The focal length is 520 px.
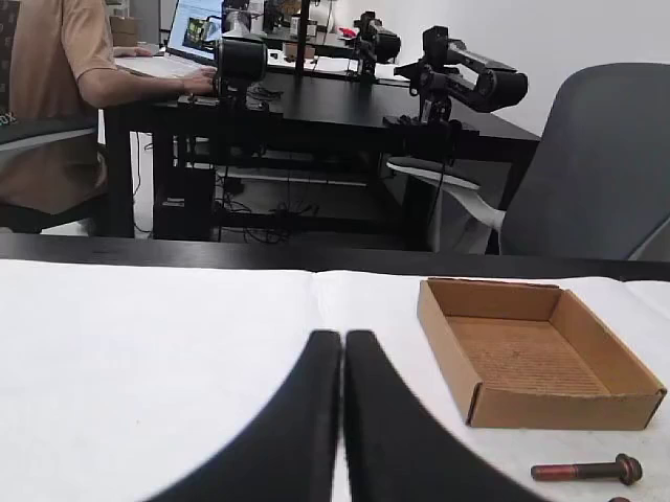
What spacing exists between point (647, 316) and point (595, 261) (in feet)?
0.455

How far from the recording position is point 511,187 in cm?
152.6

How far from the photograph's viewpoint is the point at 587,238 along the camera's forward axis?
3.462 ft

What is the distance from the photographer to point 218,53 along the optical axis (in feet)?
3.308

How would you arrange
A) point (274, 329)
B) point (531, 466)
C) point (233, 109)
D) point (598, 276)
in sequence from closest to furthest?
1. point (531, 466)
2. point (274, 329)
3. point (598, 276)
4. point (233, 109)

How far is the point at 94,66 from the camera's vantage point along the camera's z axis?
1.193m

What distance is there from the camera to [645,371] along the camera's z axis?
0.411 meters

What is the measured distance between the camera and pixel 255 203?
265.3 cm

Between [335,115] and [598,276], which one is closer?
[598,276]

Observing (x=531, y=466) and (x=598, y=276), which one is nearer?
(x=531, y=466)

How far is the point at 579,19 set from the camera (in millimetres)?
1372

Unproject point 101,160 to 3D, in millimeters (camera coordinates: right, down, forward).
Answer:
(-642, -186, 1423)

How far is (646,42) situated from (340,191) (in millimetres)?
1769

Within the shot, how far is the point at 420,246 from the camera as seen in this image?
7.658 feet

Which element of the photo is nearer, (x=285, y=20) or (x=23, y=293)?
(x=23, y=293)

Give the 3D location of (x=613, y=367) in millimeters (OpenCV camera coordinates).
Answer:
(237, 119, 444)

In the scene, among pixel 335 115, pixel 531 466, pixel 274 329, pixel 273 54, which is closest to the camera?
pixel 531 466

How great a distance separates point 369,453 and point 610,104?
4.001 ft

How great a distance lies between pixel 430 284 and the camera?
20.11 inches

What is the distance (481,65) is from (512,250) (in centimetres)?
45.4

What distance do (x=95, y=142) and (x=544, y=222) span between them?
1.154m

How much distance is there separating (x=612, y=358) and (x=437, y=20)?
2135 mm

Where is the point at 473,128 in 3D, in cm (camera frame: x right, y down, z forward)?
(38.8, -28.3, 145.9)
